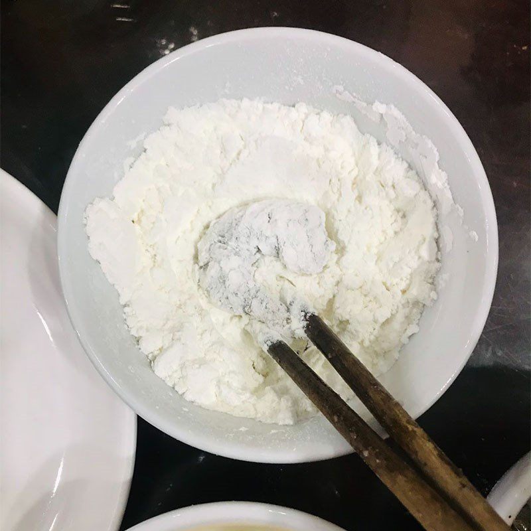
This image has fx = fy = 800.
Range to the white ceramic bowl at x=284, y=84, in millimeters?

260 mm.

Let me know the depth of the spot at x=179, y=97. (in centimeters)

25.7 cm.

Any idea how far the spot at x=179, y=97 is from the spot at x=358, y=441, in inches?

4.8 in.

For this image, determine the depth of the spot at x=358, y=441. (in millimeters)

222 mm.

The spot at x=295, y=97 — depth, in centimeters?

26.3 cm.

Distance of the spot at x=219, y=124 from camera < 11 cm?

Nope.

